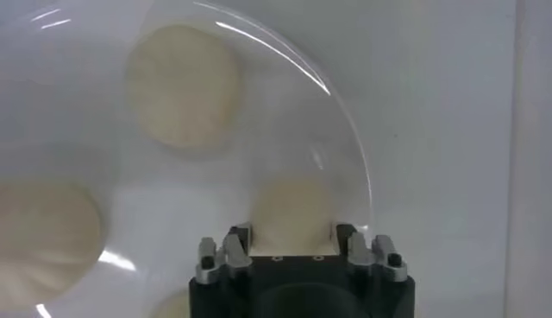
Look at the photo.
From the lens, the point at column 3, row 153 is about 22.6 cm away.
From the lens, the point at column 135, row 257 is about 21.5 cm away.
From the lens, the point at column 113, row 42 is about 19.7 cm away.
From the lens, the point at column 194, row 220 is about 22.5 cm away.
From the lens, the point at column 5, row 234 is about 22.0 cm away.
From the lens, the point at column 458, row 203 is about 29.0 cm away.
